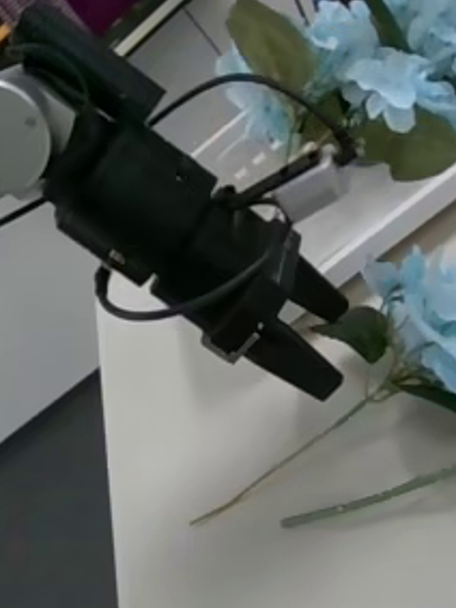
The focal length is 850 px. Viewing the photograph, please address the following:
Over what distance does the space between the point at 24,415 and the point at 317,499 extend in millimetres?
2427

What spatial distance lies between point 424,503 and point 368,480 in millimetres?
54

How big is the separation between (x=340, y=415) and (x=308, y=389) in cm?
9.3

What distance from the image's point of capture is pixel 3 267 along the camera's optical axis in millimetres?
2613

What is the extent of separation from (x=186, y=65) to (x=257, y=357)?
81.51 inches

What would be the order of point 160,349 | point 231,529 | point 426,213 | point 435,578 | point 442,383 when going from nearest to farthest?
point 435,578 < point 442,383 < point 231,529 < point 426,213 < point 160,349

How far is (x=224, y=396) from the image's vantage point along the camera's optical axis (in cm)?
75.0

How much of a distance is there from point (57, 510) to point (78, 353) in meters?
0.602

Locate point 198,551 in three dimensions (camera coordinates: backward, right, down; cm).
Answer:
(-61.8, -2.2, 18.3)

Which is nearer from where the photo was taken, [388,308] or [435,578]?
[435,578]

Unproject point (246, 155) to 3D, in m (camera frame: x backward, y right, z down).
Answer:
(-0.937, 0.019, -0.162)

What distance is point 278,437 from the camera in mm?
657

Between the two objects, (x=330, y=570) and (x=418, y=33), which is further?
(x=418, y=33)

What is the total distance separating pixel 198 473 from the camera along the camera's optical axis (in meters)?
0.689

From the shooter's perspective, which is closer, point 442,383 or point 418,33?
point 442,383

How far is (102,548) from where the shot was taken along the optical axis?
2107 millimetres

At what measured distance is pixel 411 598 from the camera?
1.542ft

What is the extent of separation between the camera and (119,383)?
909mm

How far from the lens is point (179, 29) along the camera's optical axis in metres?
2.421

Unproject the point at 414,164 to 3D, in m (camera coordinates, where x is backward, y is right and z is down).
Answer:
(-0.784, 0.170, -0.127)

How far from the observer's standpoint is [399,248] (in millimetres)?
742

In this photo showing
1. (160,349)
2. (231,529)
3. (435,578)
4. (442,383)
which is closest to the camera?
(435,578)

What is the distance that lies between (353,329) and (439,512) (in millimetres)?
140
